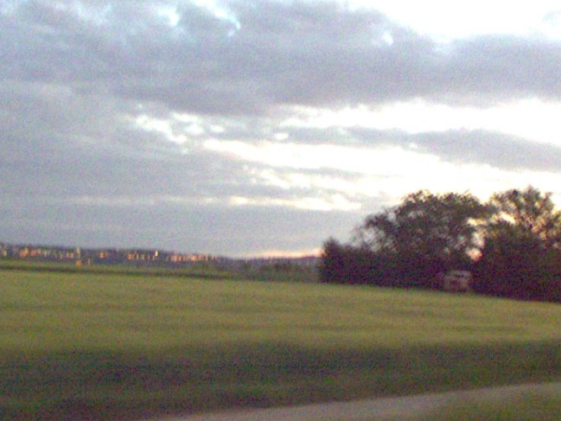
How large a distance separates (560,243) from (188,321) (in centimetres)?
6380

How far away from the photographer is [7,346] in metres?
13.9

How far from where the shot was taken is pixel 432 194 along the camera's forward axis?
79203 mm

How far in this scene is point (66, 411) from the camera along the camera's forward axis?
12.2 meters

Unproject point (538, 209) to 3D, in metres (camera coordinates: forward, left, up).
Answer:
(76.76, -22.85, 0.00)

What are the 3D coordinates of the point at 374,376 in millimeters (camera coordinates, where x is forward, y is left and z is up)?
(16891, -1889, -3179)

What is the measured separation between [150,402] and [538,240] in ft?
213

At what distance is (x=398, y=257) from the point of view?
3097 inches

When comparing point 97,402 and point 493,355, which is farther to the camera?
point 493,355

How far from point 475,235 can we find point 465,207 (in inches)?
113

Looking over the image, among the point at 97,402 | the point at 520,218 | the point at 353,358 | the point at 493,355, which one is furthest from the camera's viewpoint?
the point at 520,218

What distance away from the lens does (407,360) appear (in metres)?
18.3

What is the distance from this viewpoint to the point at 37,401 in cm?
1245

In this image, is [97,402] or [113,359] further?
[113,359]

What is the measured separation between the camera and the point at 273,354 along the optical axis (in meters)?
17.1

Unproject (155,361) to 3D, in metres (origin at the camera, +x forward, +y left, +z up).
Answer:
(14.63, 2.17, -2.51)

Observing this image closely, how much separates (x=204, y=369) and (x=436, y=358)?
21.3ft

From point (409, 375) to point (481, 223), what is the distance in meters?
59.3

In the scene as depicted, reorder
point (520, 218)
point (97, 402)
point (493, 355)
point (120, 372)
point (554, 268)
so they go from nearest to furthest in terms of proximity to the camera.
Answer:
1. point (97, 402)
2. point (120, 372)
3. point (493, 355)
4. point (554, 268)
5. point (520, 218)

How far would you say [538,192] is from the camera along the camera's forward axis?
76.7m

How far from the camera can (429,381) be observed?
57.5 ft

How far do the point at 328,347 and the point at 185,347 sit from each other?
3.19 metres

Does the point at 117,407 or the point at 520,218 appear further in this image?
the point at 520,218
